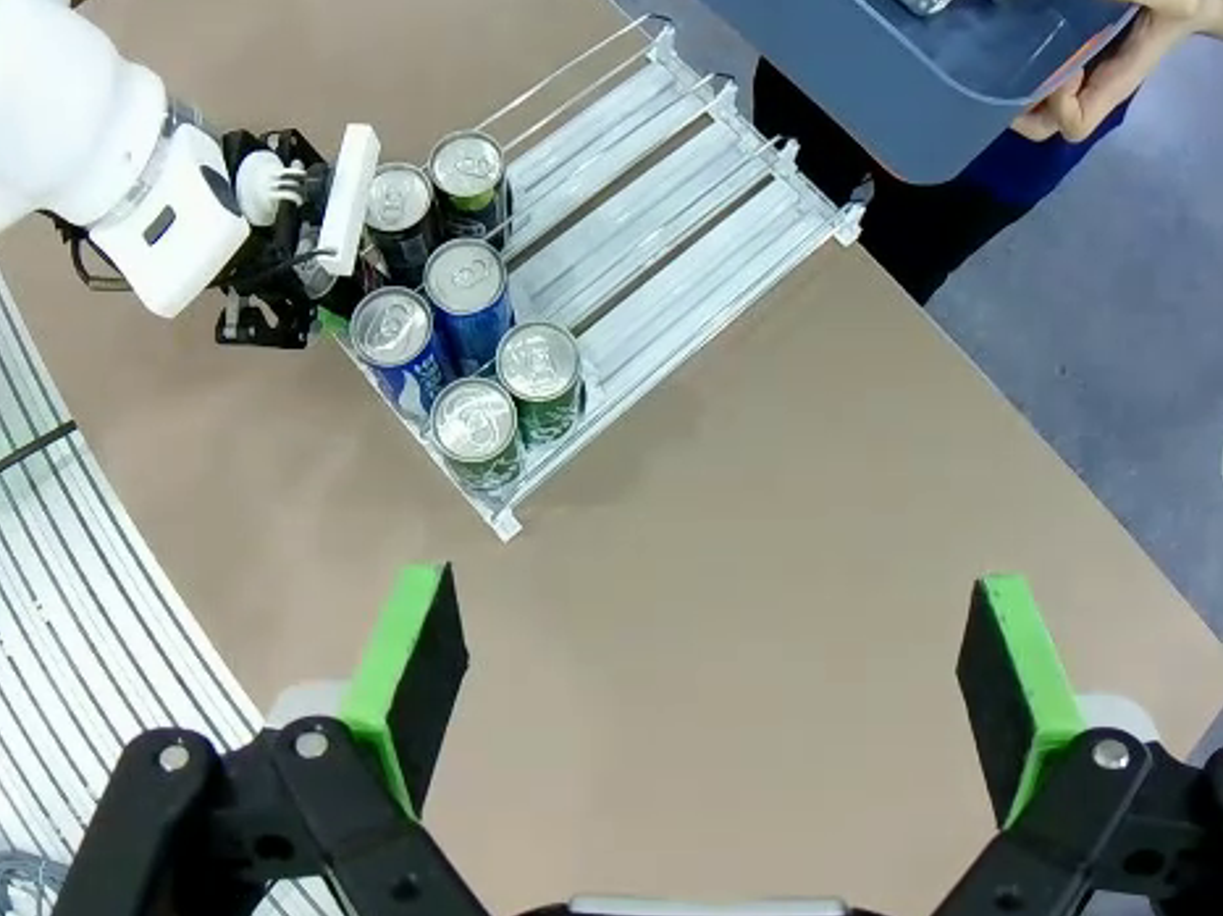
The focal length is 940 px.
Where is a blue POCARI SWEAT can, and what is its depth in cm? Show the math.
Location: (392, 334)
Edges: (372, 373), (431, 329)
Apparent size = √((431 - 372)² + (373 - 329)²) = 74 px
True size ≈ 4.6 cm
Distance = focal length · true size / apparent size = 940 · 4.6 / 74 = 58.4 cm
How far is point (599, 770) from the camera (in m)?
0.611
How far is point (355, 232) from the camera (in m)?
0.456
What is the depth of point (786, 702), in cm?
64.1
